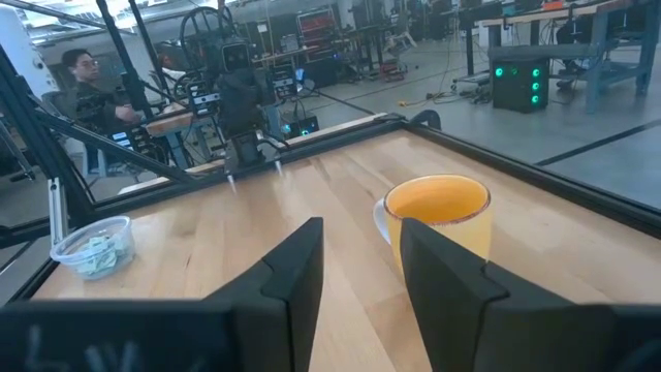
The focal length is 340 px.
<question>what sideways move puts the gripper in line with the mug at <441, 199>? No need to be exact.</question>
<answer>9 centimetres to the right</answer>
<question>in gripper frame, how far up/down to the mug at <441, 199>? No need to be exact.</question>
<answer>7 centimetres down</answer>
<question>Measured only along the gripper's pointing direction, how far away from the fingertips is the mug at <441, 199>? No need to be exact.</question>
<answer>approx. 20 centimetres</answer>
